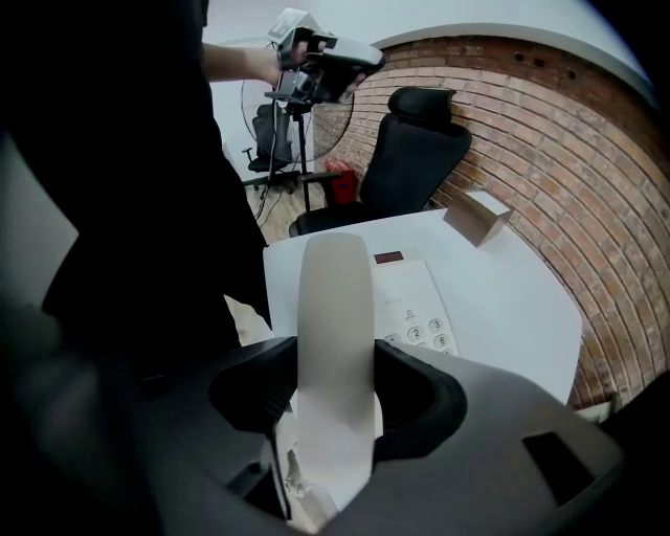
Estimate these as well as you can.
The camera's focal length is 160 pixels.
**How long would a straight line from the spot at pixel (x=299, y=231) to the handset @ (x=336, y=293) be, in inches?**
Straight line: 32.7 inches.

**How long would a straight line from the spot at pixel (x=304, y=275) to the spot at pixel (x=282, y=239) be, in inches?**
Straight line: 66.5 inches.

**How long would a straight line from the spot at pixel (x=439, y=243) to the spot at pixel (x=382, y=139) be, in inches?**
Straight line: 30.0 inches.

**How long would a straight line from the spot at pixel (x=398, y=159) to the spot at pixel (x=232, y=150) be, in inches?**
Straight line: 111.9 inches.

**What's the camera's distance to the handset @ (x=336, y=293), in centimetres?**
About 9.8 centimetres.

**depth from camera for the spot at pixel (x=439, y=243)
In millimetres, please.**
Roughly 332 millimetres.

